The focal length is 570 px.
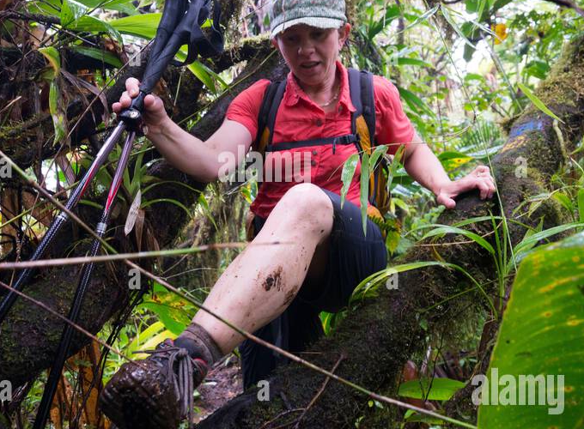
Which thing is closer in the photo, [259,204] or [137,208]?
[137,208]

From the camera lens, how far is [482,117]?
361 cm

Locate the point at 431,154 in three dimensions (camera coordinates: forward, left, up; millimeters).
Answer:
(2022, -482, 211)

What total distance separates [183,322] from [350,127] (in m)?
0.85

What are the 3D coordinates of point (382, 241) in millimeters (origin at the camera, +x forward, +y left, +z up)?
(1723, -266, -80)

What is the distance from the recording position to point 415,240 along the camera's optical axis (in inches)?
78.9

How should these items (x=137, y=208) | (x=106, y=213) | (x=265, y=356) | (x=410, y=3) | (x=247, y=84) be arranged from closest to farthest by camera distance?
(x=106, y=213)
(x=137, y=208)
(x=265, y=356)
(x=247, y=84)
(x=410, y=3)

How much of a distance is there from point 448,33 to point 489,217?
2.08 m

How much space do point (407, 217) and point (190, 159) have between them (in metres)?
1.46

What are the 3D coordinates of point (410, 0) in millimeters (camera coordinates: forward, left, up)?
(3023, -612, 1121)

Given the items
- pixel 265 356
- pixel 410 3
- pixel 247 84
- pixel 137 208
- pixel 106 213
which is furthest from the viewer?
pixel 410 3

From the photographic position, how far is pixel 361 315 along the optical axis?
1586mm

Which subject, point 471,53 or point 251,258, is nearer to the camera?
point 251,258

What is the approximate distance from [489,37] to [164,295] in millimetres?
2141

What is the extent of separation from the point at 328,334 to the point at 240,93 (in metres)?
0.98

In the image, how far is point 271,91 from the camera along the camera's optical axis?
6.56 feet

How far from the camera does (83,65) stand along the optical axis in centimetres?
177

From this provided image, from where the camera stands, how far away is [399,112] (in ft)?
6.75

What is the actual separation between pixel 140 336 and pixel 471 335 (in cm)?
120

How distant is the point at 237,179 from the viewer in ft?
6.71

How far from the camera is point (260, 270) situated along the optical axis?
4.53ft

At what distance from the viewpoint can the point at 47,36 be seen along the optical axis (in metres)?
1.71

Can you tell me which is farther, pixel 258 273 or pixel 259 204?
pixel 259 204
